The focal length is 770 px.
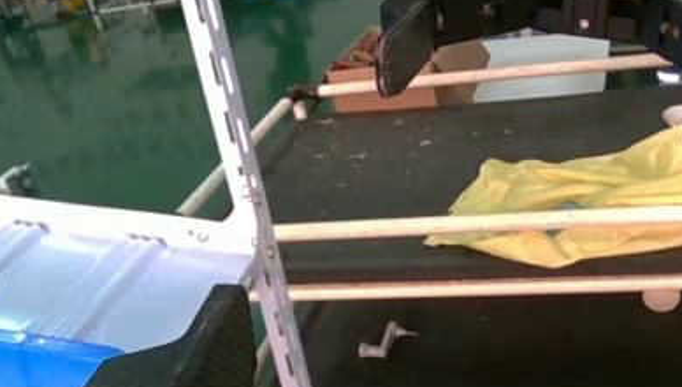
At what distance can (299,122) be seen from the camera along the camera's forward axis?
5.888 feet

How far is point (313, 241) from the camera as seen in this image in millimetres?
1290

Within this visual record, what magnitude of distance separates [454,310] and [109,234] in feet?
3.42

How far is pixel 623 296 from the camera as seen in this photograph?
1.56 meters

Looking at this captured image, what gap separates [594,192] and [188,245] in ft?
2.32

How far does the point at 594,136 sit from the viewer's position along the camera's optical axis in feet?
4.67

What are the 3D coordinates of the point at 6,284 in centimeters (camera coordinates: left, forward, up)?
(26.8, 65.7, -7.5)

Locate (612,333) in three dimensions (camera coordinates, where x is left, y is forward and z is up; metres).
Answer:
(-0.541, 1.451, -0.277)

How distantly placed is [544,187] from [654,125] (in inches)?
13.87

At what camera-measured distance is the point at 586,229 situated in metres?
1.08

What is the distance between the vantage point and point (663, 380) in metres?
1.30

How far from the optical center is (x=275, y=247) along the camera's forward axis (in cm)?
68.0

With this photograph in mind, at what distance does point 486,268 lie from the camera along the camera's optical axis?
113.1 centimetres

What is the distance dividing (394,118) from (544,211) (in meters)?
0.67

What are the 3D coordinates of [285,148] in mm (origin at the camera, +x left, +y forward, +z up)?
(110, 1663, 91)

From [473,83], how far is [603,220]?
77.6 centimetres

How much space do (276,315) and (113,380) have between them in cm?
57.9

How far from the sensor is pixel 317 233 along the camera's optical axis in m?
1.25
